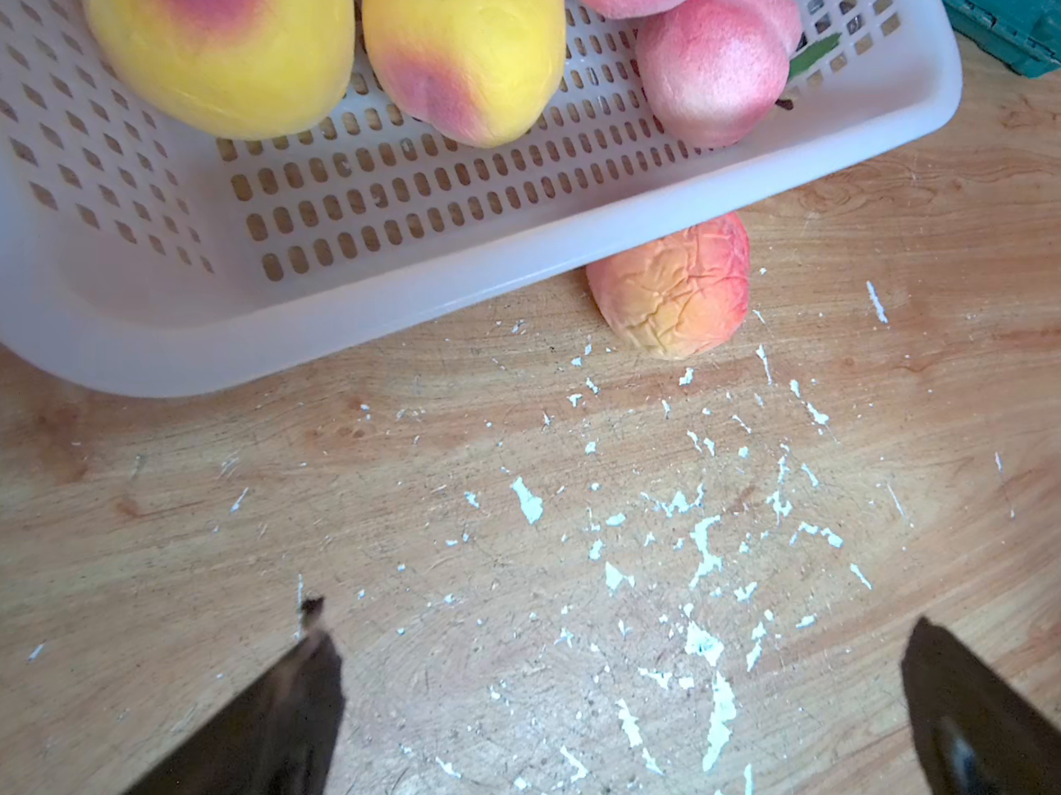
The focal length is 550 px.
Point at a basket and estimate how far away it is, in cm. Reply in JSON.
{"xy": [171, 262], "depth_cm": 16.6}
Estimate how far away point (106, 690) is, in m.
0.18
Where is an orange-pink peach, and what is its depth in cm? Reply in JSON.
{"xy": [669, 289], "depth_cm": 22.6}
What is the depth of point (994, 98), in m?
0.46
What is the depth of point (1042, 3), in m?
0.41
